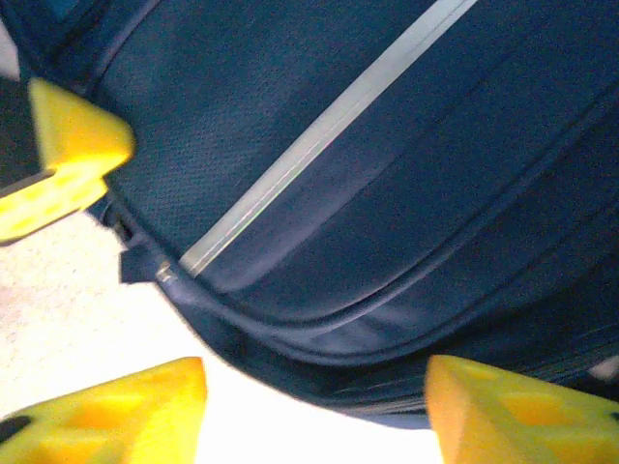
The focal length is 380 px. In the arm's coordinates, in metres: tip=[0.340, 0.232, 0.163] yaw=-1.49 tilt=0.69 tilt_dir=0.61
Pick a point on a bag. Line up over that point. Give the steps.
Bag: pixel (368, 188)
Spot straight below the gripper: (373, 342)
Gap right in the picture ≈ 0.004 m
Gap up in the picture ≈ 0.057 m
Picture right, in the arm's axes = (cos(yaw), sin(yaw)) = (cos(-1.49), sin(-1.49)) = (0.081, -0.997)
Picture up, in the arm's axes = (-sin(yaw), cos(yaw)) = (0.997, 0.081)
Move = gap right · picture right + gap up · picture up = 0.004 · (0.081, -0.997) + 0.057 · (0.997, 0.081) = (0.057, 0.001) m
Goal = tip + move = (0.340, 0.232) + (0.057, 0.001) = (0.397, 0.233) m
Length of the move = √(0.057² + 0.001²) = 0.057 m
Lined up before the move (within 0.02 m)? 0.057 ≥ 0.02, so no
